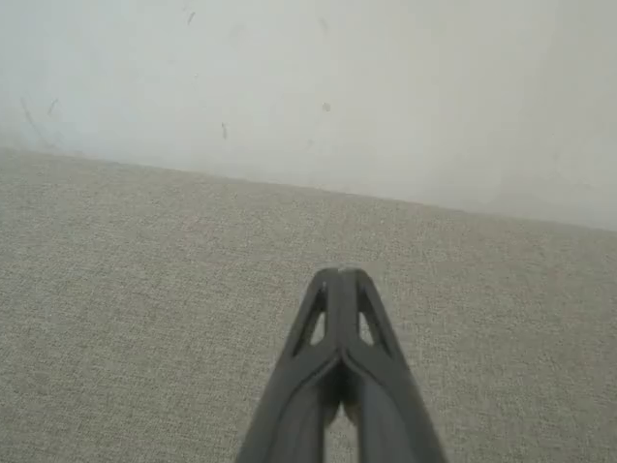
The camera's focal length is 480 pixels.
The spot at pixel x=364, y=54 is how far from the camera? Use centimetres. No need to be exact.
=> 49 cm
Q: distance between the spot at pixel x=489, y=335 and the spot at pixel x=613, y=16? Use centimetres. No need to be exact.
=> 34 cm
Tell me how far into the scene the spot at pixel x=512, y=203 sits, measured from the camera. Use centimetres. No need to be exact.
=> 56 cm
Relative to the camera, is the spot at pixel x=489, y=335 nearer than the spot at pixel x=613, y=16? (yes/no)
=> Yes
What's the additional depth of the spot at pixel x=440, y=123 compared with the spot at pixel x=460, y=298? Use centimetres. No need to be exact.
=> 19 cm
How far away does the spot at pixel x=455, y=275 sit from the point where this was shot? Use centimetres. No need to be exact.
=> 35 cm
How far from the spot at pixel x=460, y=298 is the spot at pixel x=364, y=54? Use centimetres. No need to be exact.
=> 29 cm
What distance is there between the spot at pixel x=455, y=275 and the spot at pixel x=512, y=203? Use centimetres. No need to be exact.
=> 25 cm
